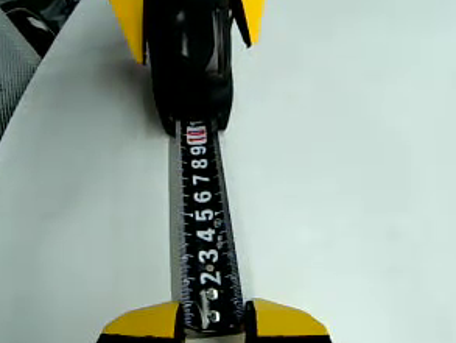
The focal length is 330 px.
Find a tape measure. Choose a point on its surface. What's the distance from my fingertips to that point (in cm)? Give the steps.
Where the fingertips would meet: at (225, 289), depth: about 12.5 cm
Tape measure: at (209, 272), depth: about 12.6 cm
Forward = object depth - fingertip depth = 12.6 - 12.5 = 0.1 cm
Right of the fingertips: about -0.6 cm
Down from the fingertips: about -0.8 cm
Straight-line distance = sqrt(forward^2 + right^2 + down^2) = sqrt(0.1^2 + (-0.6)^2 + (-0.8)^2) = 1.0 cm
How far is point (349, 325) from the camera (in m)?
0.118
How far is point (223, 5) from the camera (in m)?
0.171
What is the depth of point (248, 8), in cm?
18.0
